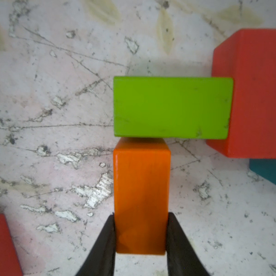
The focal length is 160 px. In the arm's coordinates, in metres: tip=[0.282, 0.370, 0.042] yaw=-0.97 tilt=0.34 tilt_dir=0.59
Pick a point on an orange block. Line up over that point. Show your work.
Orange block: at (142, 181)
Spot straight below the gripper: (139, 224)
Offset right in the picture ≈ 0.001 m
Offset up in the picture ≈ 0.030 m
Picture right, in the arm's axes = (cos(yaw), sin(yaw)) = (cos(-0.97), sin(-0.97)) = (0.565, -0.825)
Picture up, in the arm's axes = (-sin(yaw), cos(yaw)) = (0.825, 0.565)
Move = offset right × picture right + offset up × picture up = 0.001 × (0.565, -0.825) + 0.030 × (0.825, 0.565) = (0.025, 0.016) m
New position = tip + move = (0.282, 0.370) + (0.025, 0.016) = (0.307, 0.386) m
Length of the move = √(0.025² + 0.016²) = 0.030 m
Lined up already (within 0.02 m)? 0.030 ≥ 0.02, so no
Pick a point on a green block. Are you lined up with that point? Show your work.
Green block: at (171, 107)
Spot straight below the gripper: (139, 224)
Offset right in the picture ≈ 0.016 m
Offset up in the picture ≈ 0.066 m
Picture right, in the arm's axes = (cos(yaw), sin(yaw)) = (cos(-0.97), sin(-0.97)) = (0.565, -0.825)
Picture up, in the arm's axes = (-sin(yaw), cos(yaw)) = (0.825, 0.565)
Move = offset right × picture right + offset up × picture up = 0.016 × (0.565, -0.825) + 0.066 × (0.825, 0.565) = (0.063, 0.024) m
New position = tip + move = (0.282, 0.370) + (0.063, 0.024) = (0.345, 0.394) m
Length of the move = √(0.063² + 0.024²) = 0.067 m
Lined up (within 0.02 m)? 0.067 ≥ 0.02, so no
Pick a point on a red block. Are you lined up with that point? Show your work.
Red block: at (258, 90)
Spot straight below the gripper: (139, 224)
Offset right in the picture ≈ 0.058 m
Offset up in the picture ≈ 0.073 m
Picture right, in the arm's axes = (cos(yaw), sin(yaw)) = (cos(-0.97), sin(-0.97)) = (0.565, -0.825)
Picture up, in the arm's axes = (-sin(yaw), cos(yaw)) = (0.825, 0.565)
Move = offset right × picture right + offset up × picture up = 0.058 × (0.565, -0.825) + 0.073 × (0.825, 0.565) = (0.093, -0.007) m
New position = tip + move = (0.282, 0.370) + (0.093, -0.007) = (0.375, 0.363) m
Length of the move = √(0.093² + (-0.007)²) = 0.093 m
Lined up (within 0.02 m)? 0.093 ≥ 0.02, so no
